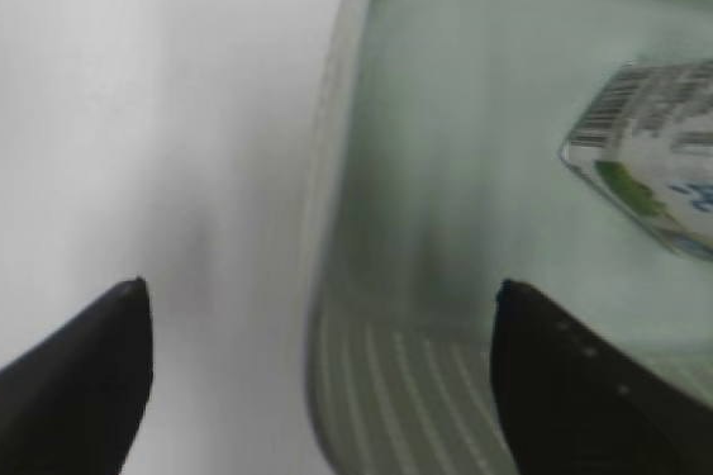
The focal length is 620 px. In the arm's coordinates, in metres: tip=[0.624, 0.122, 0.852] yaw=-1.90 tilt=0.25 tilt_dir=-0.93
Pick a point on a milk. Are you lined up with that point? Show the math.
Milk: at (650, 161)
Where the gripper would land: (281, 222)
Error right in the image: about 0.100 m
Error up in the image: about 0.026 m
Image right, in the arm's axes = (cos(yaw), sin(yaw)) = (cos(-1.90), sin(-1.90)) = (-0.323, -0.946)
Image up, in the arm's axes = (-sin(yaw), cos(yaw)) = (0.946, -0.323)
Move = error right * image right + error up * image up = 0.100 * (-0.323, -0.946) + 0.026 * (0.946, -0.323) = (-0.008, -0.103) m
New position = tip + move = (0.624, 0.122) + (-0.008, -0.103) = (0.616, 0.019) m
Distance to move = sqrt((-0.008)^2 + (-0.103)^2) = 0.103 m
Lined up (within 0.02 m)? 0.103 >= 0.02, so no
